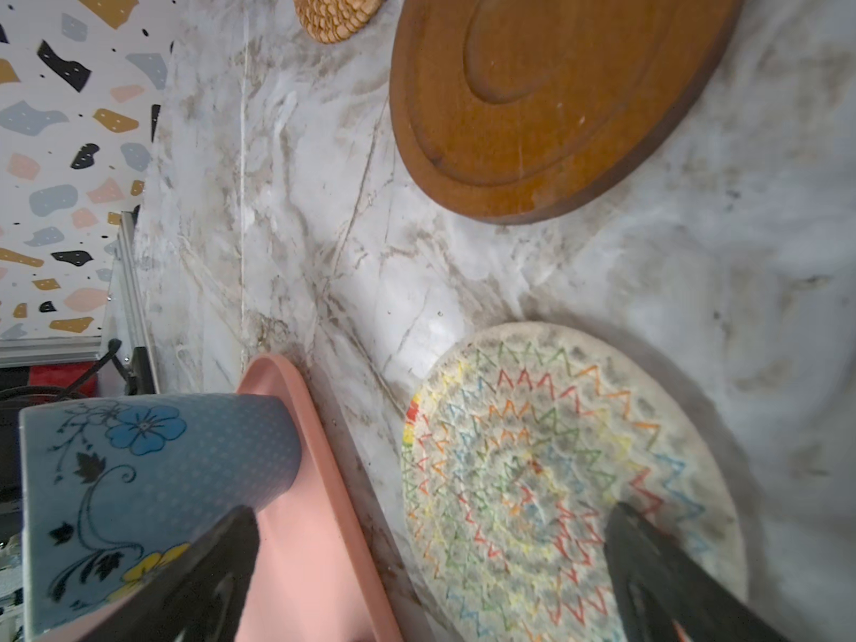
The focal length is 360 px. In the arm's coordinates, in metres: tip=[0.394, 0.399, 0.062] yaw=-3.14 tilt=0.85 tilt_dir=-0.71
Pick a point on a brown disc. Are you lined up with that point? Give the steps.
Brown disc: at (541, 92)
Going straight down, the gripper lands at: (496, 482)
Offset right in the image ~ 0.021 m
Offset up in the image ~ 0.113 m
Image right, in the arm's axes = (cos(yaw), sin(yaw)) = (cos(-3.14), sin(-3.14)) = (-1.000, -0.002)
Image up, in the arm's axes = (-sin(yaw), cos(yaw)) = (0.002, -1.000)
Move = offset right * image right + offset up * image up = 0.021 * (-1.000, -0.002) + 0.113 * (0.002, -1.000) = (-0.021, -0.113) m
Goal = tip + move = (0.394, 0.399) + (-0.021, -0.113) = (0.373, 0.286) m
Distance to move = sqrt((-0.021)**2 + (-0.113)**2) = 0.115 m
Lined up (within 0.02 m)? 0.115 >= 0.02, so no
